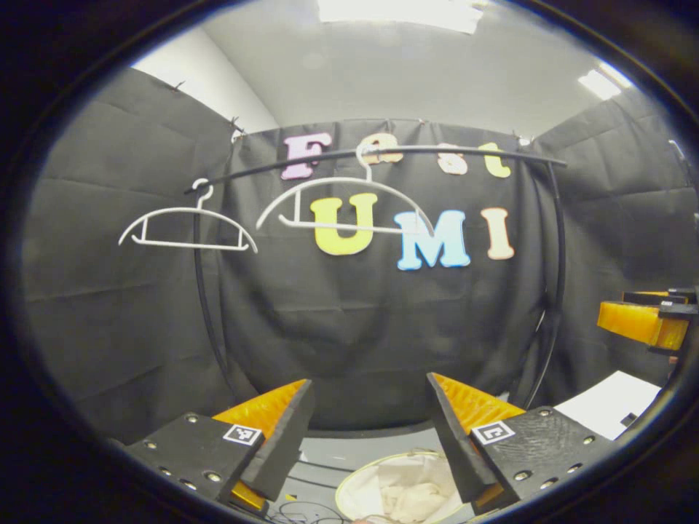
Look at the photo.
how far is the point at <518, 297> from the point at <382, 307> in real life
In centimeters, please. Return JSON.
Answer:
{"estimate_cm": 77.1}
What distance is the point at <295, 376> from the camera at? In centimeters, please. Return JSON.
Answer:
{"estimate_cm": 101.0}
What depth would a depth sensor at the camera report for the point at <514, 150>? In centimeters, please. Return JSON.
Answer:
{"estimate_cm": 103.5}
